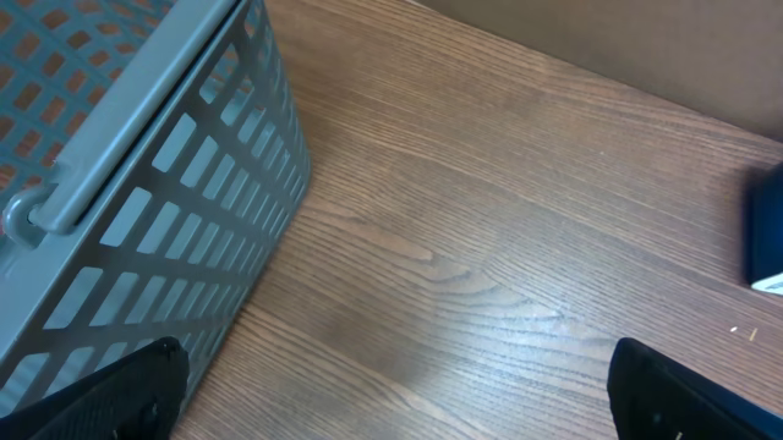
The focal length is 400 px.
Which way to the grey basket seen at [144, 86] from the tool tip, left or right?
left

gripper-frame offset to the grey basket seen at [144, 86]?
Left: 8.1 centimetres, up: 5.5 centimetres and forward: 6.5 centimetres.

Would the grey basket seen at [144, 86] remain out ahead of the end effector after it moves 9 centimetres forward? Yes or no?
No.

